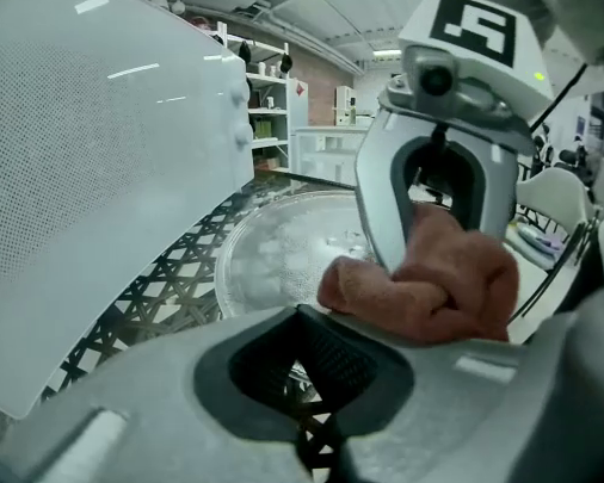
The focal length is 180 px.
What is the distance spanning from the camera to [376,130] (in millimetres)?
97

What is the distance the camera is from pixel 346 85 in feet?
12.599

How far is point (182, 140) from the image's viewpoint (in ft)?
0.545

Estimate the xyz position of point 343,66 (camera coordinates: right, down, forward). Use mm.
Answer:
(1091, -4398, 3278)

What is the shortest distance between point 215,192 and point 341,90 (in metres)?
5.052

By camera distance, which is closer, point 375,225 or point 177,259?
point 375,225

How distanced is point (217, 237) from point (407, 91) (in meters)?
0.247

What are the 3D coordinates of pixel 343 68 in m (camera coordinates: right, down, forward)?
(1.136, -4.520, 3.450)

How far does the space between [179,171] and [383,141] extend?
214mm

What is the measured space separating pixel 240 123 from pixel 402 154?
11.02 inches

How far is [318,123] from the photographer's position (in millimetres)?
3572

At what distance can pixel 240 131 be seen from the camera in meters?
0.261

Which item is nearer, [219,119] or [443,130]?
[443,130]

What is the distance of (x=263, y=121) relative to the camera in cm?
210.0

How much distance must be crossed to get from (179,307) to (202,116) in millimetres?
228

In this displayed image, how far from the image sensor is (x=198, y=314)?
141mm

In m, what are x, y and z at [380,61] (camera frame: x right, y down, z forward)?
(2.215, -4.858, 3.302)

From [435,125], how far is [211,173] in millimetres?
267

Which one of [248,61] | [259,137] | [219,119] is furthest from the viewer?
[259,137]

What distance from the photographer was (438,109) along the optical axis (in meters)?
0.077

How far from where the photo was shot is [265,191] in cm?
35.3

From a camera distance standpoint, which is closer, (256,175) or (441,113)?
(441,113)

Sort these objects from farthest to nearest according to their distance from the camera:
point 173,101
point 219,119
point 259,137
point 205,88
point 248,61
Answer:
point 259,137
point 248,61
point 219,119
point 205,88
point 173,101
